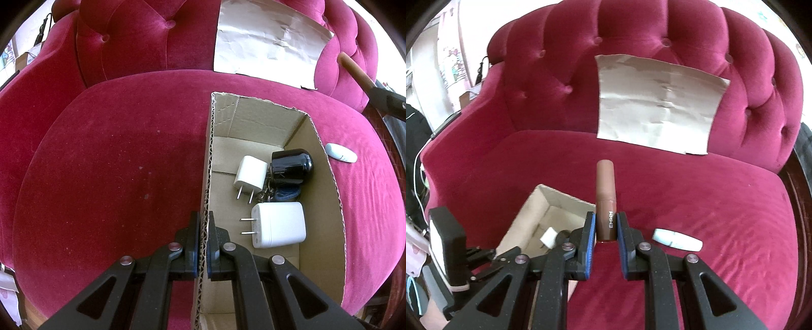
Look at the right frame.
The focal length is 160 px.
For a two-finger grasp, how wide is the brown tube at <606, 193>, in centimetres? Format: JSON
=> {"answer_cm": 1.7}
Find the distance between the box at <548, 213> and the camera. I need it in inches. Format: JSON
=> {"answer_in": 11.4}
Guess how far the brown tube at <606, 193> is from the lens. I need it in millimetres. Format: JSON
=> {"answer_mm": 129}
